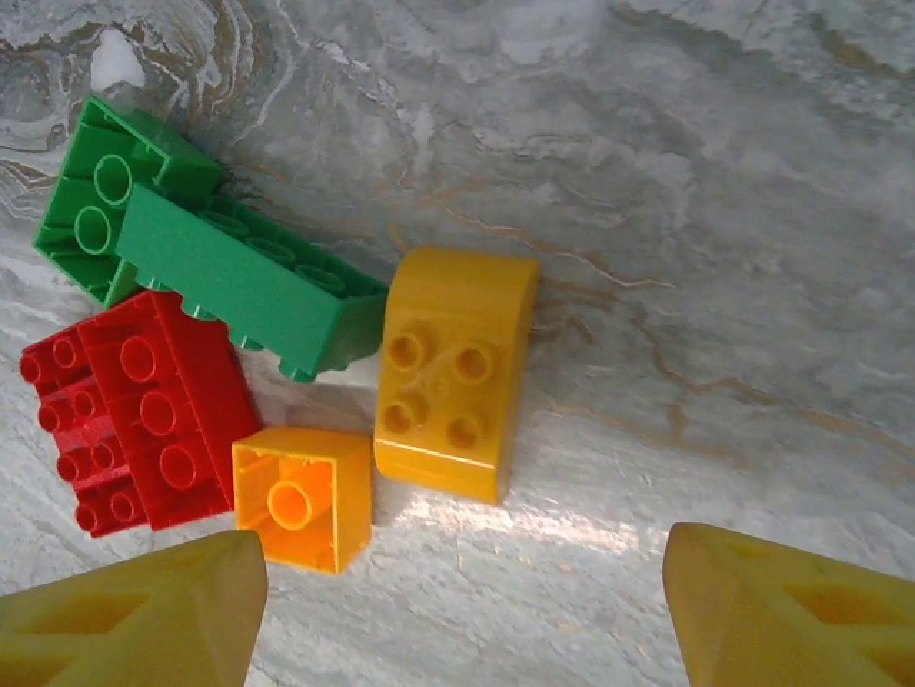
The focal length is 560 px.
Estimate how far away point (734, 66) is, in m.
0.12
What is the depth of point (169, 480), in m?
0.16
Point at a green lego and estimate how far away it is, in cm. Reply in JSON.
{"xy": [119, 149], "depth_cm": 15.6}
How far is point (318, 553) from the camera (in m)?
0.14
